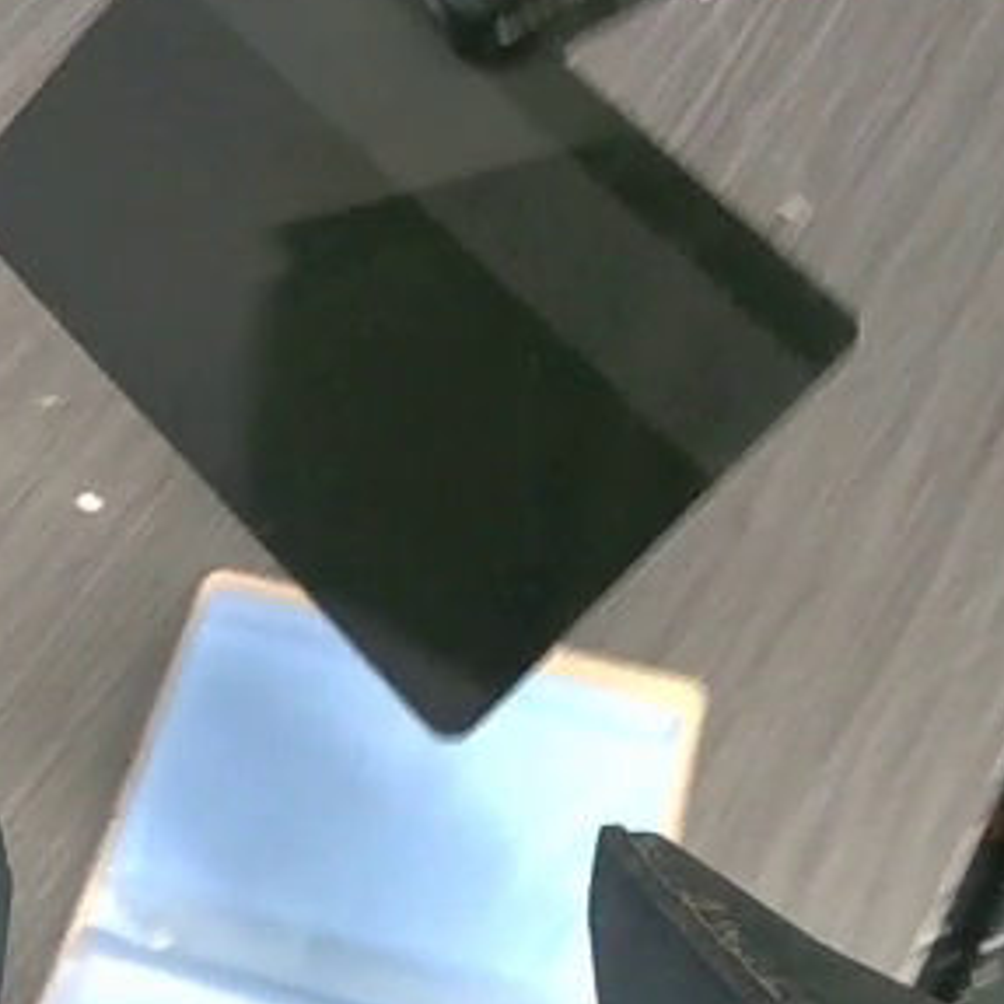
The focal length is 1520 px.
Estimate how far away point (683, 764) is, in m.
0.290
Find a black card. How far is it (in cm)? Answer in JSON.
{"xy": [460, 341], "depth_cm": 14.2}
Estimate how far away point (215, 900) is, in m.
0.276
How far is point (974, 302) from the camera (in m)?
0.352
